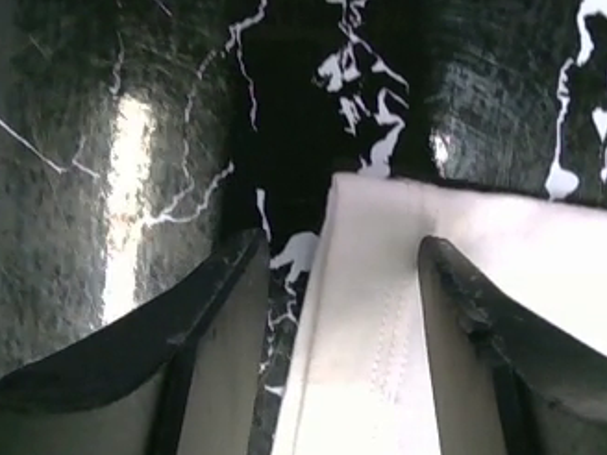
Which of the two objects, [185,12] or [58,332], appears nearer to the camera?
[185,12]

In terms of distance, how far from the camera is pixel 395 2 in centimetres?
13.8

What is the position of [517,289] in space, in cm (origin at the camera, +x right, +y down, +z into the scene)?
(4.7, 1.4, 15.8)

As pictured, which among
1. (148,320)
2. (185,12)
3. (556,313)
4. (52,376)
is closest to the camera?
(52,376)

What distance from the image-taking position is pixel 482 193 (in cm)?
15.1

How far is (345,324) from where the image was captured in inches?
6.33

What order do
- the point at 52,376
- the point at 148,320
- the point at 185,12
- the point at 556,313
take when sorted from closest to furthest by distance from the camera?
the point at 52,376 → the point at 148,320 → the point at 185,12 → the point at 556,313

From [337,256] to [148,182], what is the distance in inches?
1.66

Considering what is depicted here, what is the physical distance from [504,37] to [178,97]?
6.6cm

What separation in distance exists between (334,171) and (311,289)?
2.7 cm

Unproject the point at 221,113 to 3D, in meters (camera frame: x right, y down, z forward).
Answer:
(-0.016, -0.023, 0.146)

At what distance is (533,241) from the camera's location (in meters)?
0.15

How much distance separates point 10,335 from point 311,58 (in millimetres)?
89

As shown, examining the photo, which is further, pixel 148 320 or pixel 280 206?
pixel 280 206

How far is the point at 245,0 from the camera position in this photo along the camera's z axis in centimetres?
13.8

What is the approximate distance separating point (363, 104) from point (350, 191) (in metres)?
0.02

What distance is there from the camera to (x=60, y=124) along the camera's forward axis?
14.7cm

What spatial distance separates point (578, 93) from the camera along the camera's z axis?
144mm

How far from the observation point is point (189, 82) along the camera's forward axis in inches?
5.65

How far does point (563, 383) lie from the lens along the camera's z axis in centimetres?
7.7

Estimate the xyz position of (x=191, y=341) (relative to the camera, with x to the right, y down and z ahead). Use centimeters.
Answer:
(-1.4, 1.4, 9.1)

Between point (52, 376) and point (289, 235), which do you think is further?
point (289, 235)

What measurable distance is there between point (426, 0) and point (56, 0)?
0.235 ft
